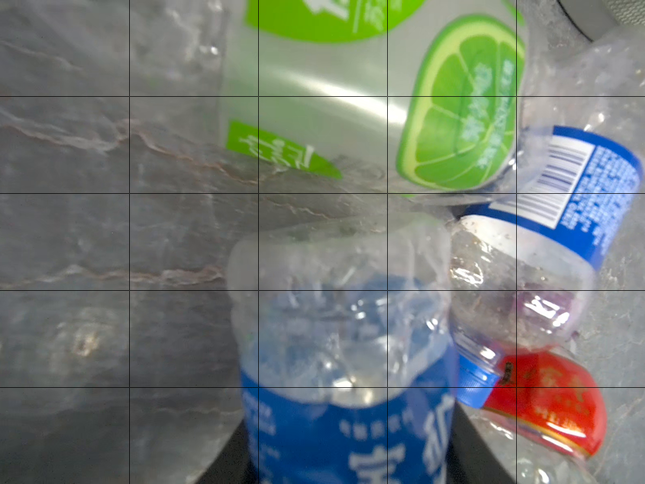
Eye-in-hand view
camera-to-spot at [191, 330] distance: 10.2 cm.
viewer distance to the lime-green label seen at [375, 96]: 5.8 cm.
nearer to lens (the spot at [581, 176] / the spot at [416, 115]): The spot at [416, 115].
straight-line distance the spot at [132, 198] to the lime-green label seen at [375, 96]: 8.1 cm.
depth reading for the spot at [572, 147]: 9.4 cm.
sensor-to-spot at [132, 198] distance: 9.3 cm.
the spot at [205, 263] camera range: 10.2 cm.
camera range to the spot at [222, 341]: 10.6 cm.
